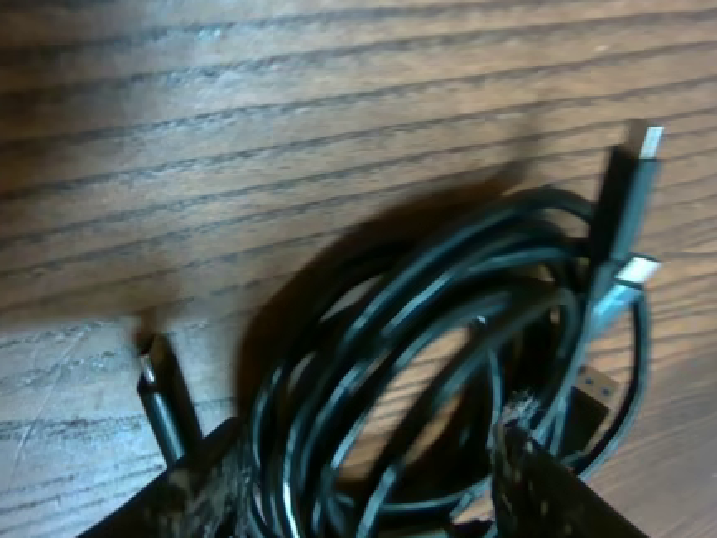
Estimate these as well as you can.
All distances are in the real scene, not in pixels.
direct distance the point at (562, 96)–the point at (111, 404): 0.128 metres
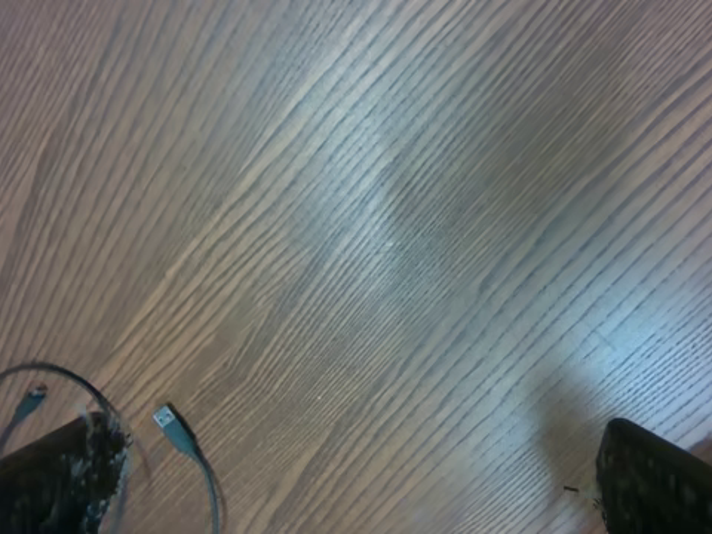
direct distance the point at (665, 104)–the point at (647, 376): 0.169 metres
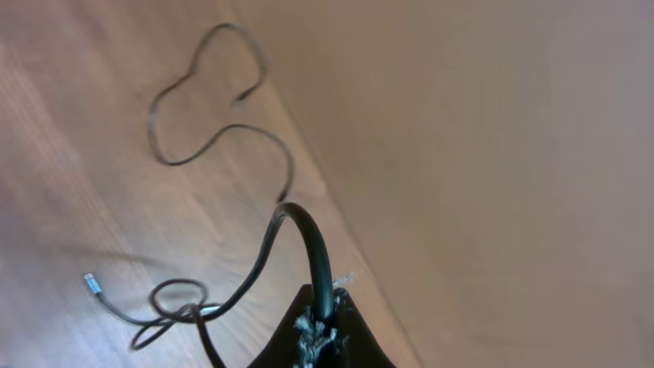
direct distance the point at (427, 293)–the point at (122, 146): 0.601 metres
